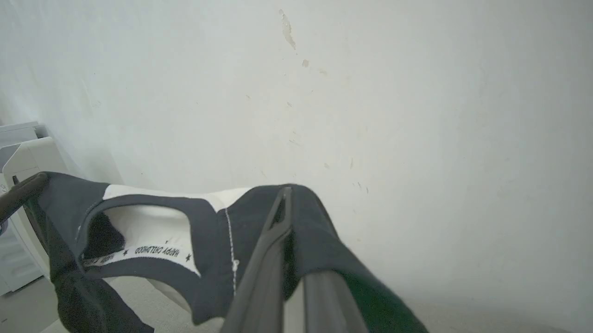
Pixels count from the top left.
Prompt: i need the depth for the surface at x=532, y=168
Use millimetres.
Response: 389 millimetres

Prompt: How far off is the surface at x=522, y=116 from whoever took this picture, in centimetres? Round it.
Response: 37 centimetres

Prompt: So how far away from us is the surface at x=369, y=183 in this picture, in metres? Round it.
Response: 0.54 metres

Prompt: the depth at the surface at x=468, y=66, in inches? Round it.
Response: 15 inches

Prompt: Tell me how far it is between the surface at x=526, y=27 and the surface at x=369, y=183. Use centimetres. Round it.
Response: 37 centimetres

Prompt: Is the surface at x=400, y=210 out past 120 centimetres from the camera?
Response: no

